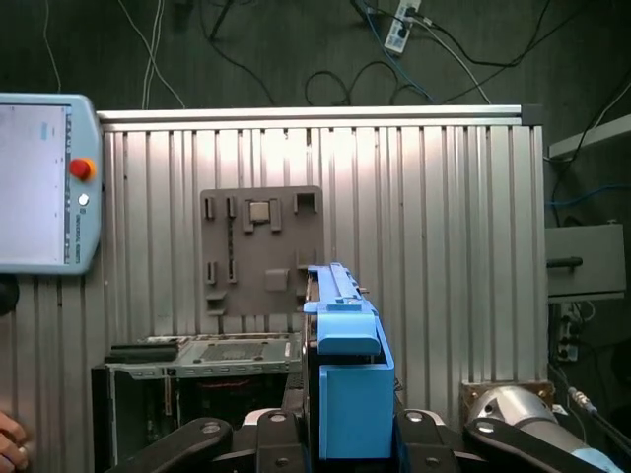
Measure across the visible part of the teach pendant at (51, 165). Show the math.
True span ~ 29.7 cm
Opposite edges: (51, 94), (51, 274)
Span in the image = 274 - 94 = 180 px
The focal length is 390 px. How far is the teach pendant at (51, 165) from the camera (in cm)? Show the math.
Depth = focal length * true span / span in the image = 390 * 29.7 / 180 = 64.3 cm
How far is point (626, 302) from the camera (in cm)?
153.1
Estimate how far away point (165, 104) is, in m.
1.525
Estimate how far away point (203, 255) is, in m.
0.671
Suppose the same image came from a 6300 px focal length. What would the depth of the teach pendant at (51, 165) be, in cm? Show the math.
Depth = focal length * true span / span in the image = 6300 * 29.7 / 180 = 1039.5 cm
